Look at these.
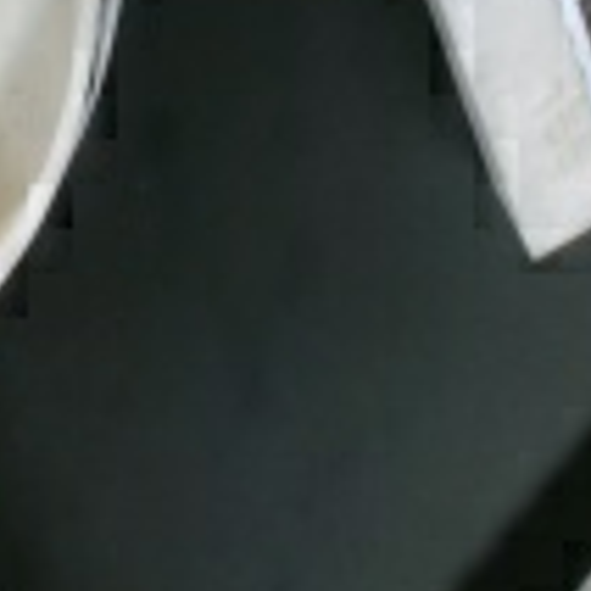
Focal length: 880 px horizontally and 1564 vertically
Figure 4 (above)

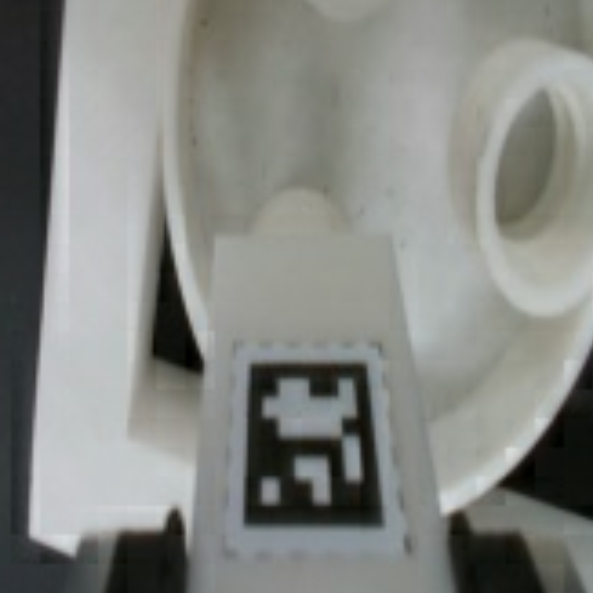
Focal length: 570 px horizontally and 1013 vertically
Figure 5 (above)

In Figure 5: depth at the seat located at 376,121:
5.6in
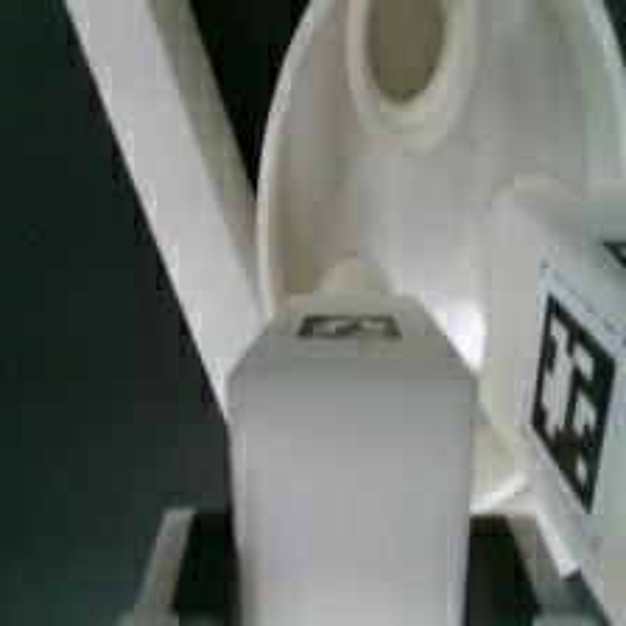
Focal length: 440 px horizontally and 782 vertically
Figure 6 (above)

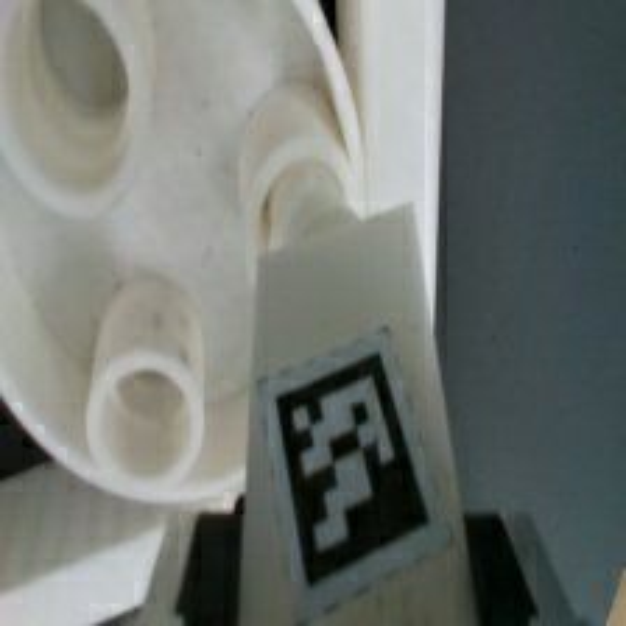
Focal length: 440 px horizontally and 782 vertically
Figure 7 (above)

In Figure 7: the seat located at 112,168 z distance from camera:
4.2in
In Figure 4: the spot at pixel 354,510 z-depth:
8.4in
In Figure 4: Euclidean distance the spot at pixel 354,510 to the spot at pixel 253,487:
1.0in
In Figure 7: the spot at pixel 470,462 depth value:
8.6in
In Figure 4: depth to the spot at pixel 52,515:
8.4in
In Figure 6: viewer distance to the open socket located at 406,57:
5.3in
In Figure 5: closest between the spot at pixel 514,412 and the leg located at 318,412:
The leg located at 318,412
